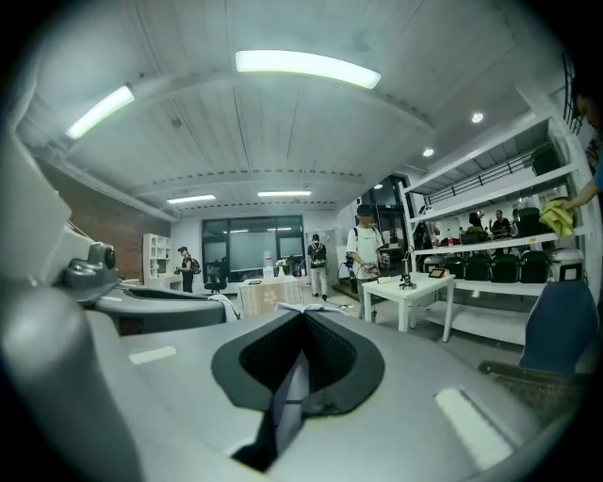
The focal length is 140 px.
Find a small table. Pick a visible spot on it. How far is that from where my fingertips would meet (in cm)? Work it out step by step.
Where the fingertips would meet: at (294, 303), depth ≈ 10.7 cm
Small table: at (268, 295), depth ≈ 171.3 cm
Ahead = object depth − fingertip depth = 171.3 − 10.7 = 160.6 cm
Right of the fingertips ≈ -43.1 cm
Down from the fingertips ≈ 68.9 cm
Total distance = √(ahead² + right² + down²) = √(160.6² + (-43.1)² + 68.9²) = 180.0 cm
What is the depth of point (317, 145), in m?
2.080
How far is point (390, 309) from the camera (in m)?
2.055
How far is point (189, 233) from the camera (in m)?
4.067
